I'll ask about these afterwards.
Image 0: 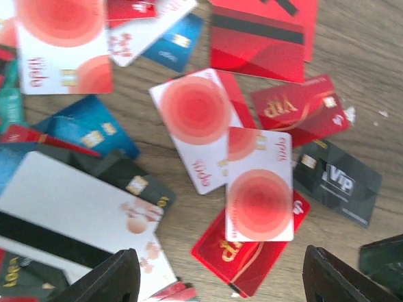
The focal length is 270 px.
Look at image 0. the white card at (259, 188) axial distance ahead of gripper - 107 mm
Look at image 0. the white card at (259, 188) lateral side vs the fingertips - right
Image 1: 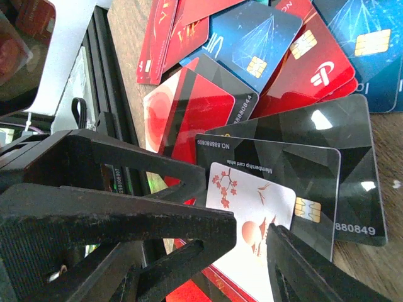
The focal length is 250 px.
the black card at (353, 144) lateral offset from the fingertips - right 55 mm
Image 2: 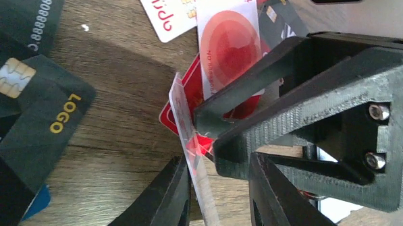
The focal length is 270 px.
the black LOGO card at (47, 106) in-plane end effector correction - left 61 mm, up 23 mm
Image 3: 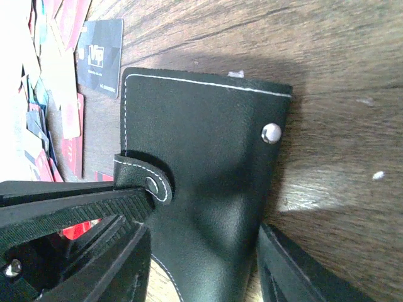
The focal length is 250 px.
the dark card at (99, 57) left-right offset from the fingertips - left 83 mm
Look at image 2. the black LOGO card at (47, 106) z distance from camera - 92 mm
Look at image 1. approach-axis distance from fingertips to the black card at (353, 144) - 12 mm
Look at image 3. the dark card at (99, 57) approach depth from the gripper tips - 134 mm
